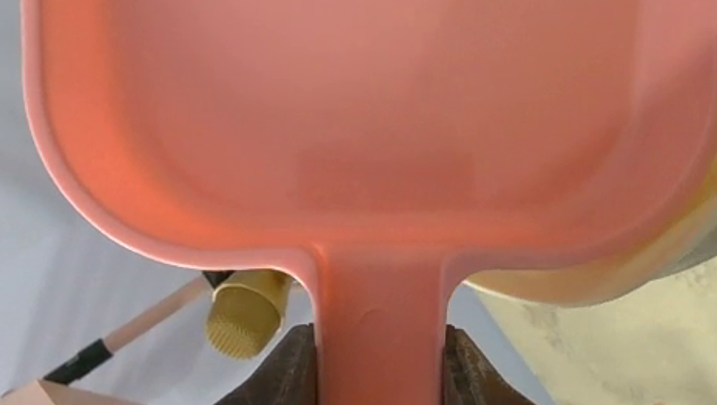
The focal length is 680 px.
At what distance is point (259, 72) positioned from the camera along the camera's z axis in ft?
0.51

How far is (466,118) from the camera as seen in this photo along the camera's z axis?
0.15 metres

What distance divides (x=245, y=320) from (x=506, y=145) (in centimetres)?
30.4

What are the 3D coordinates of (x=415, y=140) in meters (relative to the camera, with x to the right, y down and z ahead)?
(0.013, -0.014, 0.154)

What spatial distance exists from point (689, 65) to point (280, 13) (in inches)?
3.50

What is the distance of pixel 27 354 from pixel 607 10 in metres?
0.94

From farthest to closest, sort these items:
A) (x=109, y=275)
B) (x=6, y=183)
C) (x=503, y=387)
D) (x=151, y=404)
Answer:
(x=109, y=275) > (x=151, y=404) > (x=6, y=183) > (x=503, y=387)

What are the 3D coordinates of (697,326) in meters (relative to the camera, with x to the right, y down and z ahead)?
(0.274, 0.100, 0.524)

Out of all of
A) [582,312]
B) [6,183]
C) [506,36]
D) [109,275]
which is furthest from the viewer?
[109,275]

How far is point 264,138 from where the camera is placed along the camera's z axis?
156 millimetres

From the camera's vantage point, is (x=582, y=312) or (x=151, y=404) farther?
(x=151, y=404)

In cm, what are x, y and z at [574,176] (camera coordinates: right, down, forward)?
(4.9, -0.6, 15.3)

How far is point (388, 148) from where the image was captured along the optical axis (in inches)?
6.08

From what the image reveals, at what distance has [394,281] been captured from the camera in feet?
0.42

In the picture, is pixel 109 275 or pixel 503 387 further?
pixel 109 275

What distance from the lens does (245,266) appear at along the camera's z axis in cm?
13.2

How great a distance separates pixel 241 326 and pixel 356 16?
0.30 meters

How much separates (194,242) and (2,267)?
2.994 ft

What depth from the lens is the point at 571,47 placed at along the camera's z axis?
0.502 feet

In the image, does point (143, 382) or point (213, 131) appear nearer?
point (213, 131)

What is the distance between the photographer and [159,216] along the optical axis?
0.472 feet

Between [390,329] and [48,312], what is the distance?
909 millimetres

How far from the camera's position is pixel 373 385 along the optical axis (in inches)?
4.88
